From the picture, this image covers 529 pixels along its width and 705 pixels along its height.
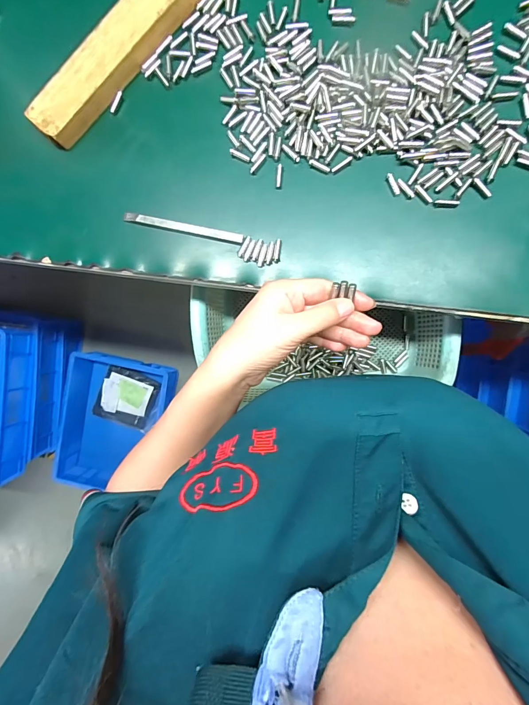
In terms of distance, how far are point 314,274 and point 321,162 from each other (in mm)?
104

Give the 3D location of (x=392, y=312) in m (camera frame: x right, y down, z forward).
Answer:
(0.171, -0.053, 0.471)

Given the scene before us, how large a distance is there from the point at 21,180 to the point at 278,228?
0.884 ft

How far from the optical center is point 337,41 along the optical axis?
32.6cm

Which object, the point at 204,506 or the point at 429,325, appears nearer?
the point at 204,506

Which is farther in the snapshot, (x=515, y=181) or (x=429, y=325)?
(x=429, y=325)

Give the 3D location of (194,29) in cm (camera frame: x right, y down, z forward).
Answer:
(-6.7, -30.8, 33.6)

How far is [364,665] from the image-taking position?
0.454ft

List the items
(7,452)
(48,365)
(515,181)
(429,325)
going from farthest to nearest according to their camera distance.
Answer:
(48,365) > (7,452) > (429,325) > (515,181)

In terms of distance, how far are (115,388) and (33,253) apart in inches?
31.91

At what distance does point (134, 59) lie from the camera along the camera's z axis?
33.3 cm

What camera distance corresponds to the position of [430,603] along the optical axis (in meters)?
0.152

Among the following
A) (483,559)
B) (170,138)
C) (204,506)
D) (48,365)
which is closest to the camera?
(483,559)

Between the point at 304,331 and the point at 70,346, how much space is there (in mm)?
1034

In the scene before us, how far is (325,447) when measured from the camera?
21.4 centimetres

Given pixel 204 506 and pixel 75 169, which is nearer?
pixel 204 506

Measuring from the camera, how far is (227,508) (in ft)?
0.639

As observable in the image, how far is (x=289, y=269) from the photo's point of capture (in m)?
0.342

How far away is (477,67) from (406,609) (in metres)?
0.417

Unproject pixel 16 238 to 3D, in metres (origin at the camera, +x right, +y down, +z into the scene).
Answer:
(-0.254, -0.117, 0.361)

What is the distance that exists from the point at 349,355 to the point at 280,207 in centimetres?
21.9

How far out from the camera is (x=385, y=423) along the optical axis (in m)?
0.219

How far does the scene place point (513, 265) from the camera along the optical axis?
322mm
